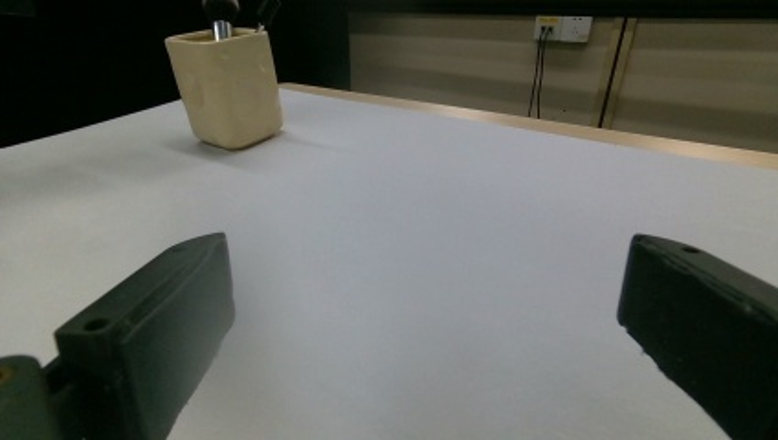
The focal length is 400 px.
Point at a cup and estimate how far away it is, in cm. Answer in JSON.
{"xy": [224, 68], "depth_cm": 37.7}
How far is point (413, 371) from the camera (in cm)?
18.3
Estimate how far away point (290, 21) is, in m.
1.142
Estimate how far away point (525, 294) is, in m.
0.222
